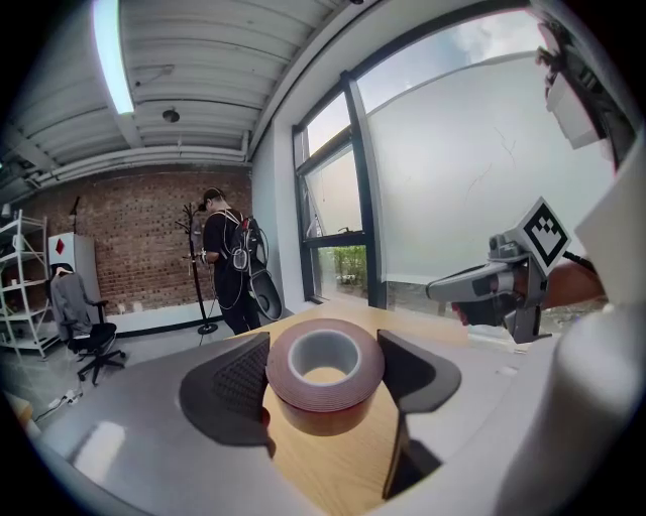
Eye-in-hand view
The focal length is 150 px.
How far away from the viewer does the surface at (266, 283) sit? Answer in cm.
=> ~132.4 cm
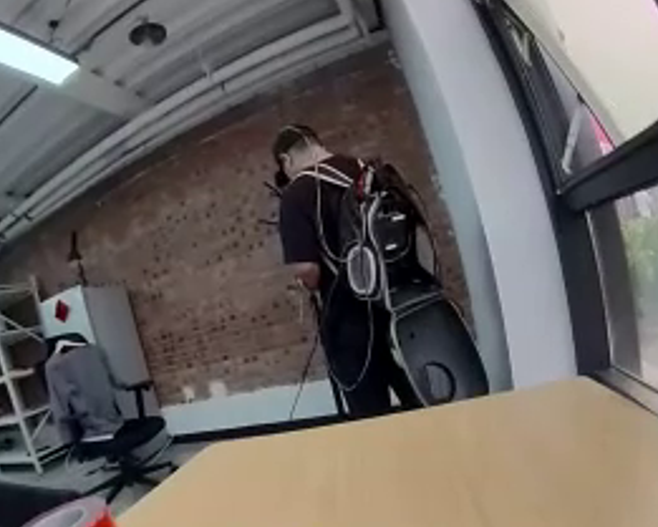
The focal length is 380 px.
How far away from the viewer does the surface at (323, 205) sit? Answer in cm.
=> ~126.4 cm
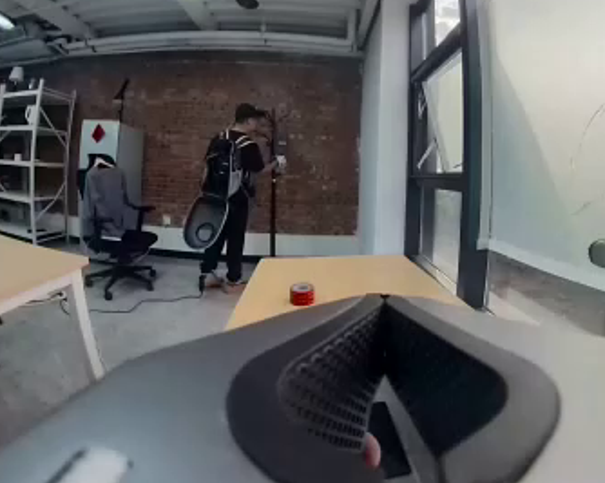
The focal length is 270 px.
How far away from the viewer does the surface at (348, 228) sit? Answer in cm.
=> ~336.7 cm
